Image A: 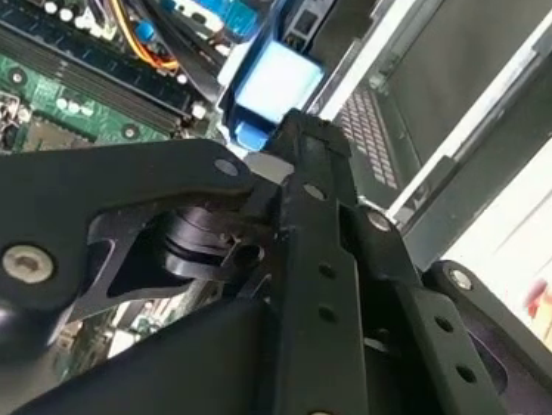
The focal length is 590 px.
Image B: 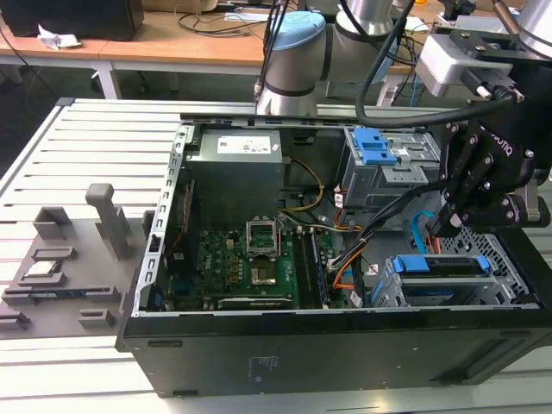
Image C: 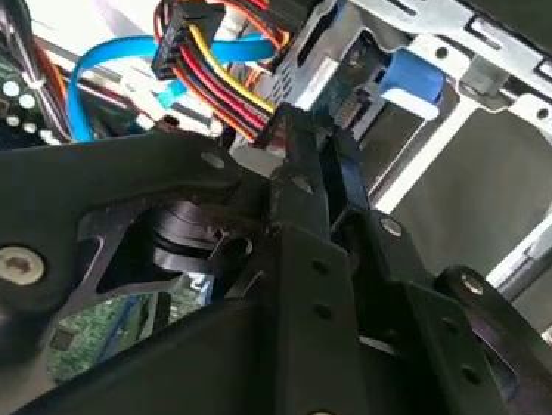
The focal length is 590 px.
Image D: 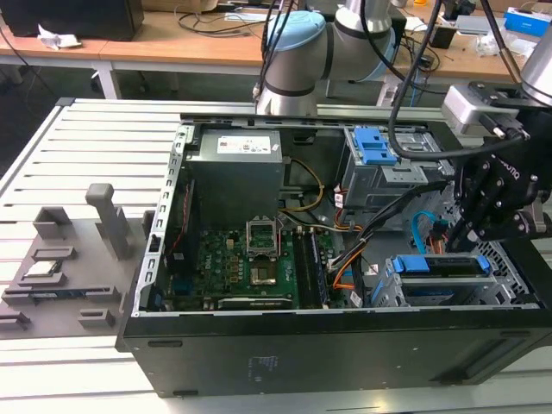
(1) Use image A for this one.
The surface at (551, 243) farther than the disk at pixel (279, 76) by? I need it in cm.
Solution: That's about 23.5 cm.
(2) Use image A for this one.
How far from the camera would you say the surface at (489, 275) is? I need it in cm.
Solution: The surface at (489, 275) sits about 45.3 cm away.
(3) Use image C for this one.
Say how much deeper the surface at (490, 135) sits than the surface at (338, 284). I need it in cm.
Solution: Estimated 15.8 cm.
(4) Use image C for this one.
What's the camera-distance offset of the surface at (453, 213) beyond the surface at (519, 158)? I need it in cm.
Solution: Approximately 3.4 cm.
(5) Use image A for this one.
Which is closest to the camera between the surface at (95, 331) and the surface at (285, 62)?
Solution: The surface at (285, 62) is nearer the lens.
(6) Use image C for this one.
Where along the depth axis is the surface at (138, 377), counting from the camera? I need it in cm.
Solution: Around 6.8 cm.
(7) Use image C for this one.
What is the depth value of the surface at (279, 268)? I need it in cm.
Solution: Maybe 8.7 cm.
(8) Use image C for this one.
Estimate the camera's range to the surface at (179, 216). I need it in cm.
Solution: The depth is 10.5 cm.
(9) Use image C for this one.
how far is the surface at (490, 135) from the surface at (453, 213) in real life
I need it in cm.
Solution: Somewhere around 3.7 cm.
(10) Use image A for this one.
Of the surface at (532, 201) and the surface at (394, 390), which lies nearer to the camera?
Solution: That would be the surface at (394, 390).
